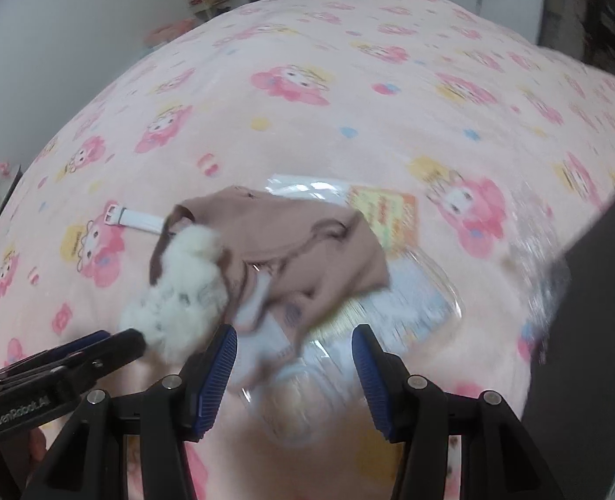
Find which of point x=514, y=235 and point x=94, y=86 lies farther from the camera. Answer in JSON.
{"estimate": "point x=94, y=86"}

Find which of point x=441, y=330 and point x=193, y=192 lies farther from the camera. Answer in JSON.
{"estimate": "point x=193, y=192"}

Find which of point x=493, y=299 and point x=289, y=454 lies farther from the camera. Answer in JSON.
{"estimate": "point x=493, y=299"}

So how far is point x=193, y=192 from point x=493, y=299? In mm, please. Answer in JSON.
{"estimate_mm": 262}

